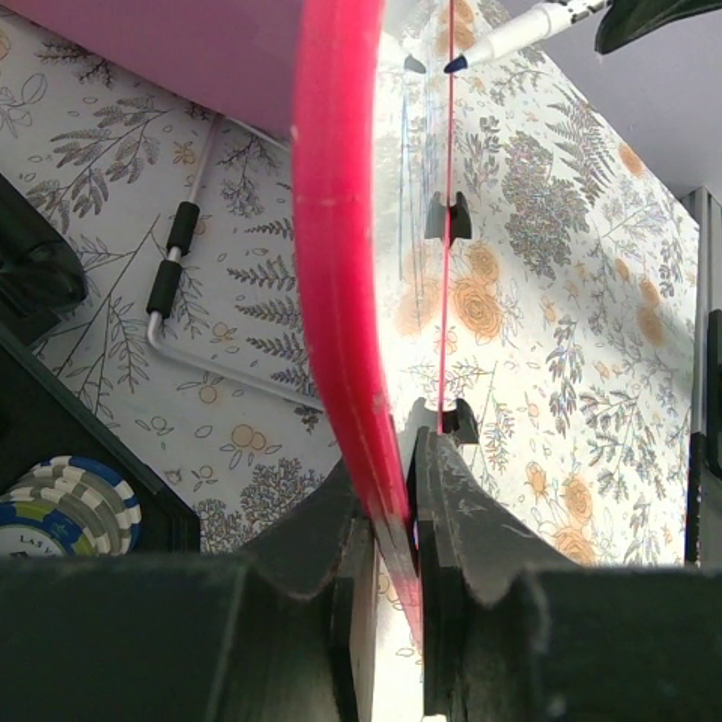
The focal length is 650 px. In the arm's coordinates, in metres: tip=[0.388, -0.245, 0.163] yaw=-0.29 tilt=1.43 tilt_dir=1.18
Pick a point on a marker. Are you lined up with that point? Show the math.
Marker: at (512, 36)
Going straight down, the gripper lands at: (188, 567)
Offset right in the picture ≈ 0.010 m
Offset up in the picture ≈ 0.119 m
Picture right, in the arm's axes = (cos(yaw), sin(yaw)) = (cos(-0.29), sin(-0.29)) = (0.958, -0.286)
Picture up, in the arm's axes = (-sin(yaw), cos(yaw)) = (0.286, 0.958)
Move = offset right · picture right + offset up · picture up = 0.010 · (0.958, -0.286) + 0.119 · (0.286, 0.958) = (0.044, 0.111) m
Target = tip + move = (0.388, -0.245) + (0.044, 0.111) = (0.432, -0.134) m
Distance to move = √(0.044² + 0.111²) = 0.119 m
Lined up (within 0.02 m)? 0.119 ≥ 0.02, so no
